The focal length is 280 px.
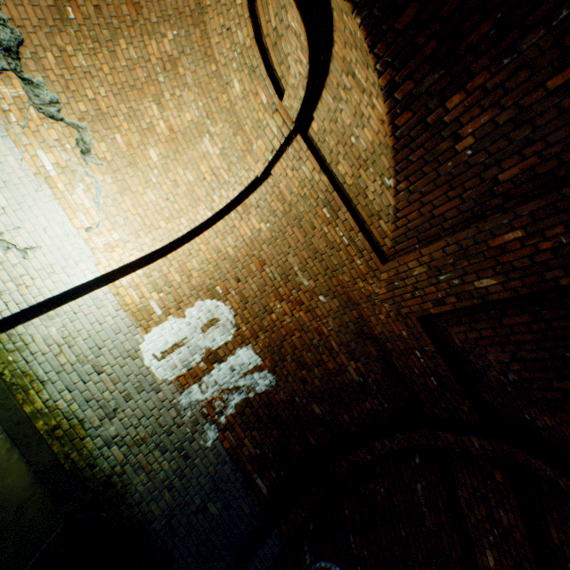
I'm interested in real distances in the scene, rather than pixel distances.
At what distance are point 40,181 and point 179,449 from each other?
4.53 m

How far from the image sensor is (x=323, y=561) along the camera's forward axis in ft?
15.8

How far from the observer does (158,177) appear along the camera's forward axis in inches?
193

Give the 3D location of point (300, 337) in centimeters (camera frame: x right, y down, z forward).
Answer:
(28, 94, 508)

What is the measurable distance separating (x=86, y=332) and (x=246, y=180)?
3287 millimetres

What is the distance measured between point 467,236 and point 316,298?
247cm

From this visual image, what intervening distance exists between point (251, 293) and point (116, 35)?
4.40 metres

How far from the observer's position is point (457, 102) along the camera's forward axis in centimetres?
216

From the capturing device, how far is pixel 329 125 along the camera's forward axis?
3.31 m

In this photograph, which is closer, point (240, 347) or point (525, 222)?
point (525, 222)

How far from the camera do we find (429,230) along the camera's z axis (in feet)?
10.4

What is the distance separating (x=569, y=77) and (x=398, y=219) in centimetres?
163

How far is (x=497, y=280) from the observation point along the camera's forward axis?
286cm

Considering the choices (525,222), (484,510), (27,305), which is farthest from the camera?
(484,510)

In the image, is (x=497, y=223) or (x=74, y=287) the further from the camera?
(x=74, y=287)

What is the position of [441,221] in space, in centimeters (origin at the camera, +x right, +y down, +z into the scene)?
(166, -68, 304)

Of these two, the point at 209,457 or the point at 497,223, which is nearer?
the point at 497,223

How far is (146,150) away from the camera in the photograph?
483 cm

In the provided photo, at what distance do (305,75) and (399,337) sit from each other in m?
3.43

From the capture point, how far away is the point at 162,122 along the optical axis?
473 centimetres

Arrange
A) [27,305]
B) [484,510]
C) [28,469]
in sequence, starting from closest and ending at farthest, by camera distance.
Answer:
[28,469] < [27,305] < [484,510]

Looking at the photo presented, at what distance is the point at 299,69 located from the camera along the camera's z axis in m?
2.81

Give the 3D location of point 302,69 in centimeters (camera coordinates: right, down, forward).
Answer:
(17, -209, 276)
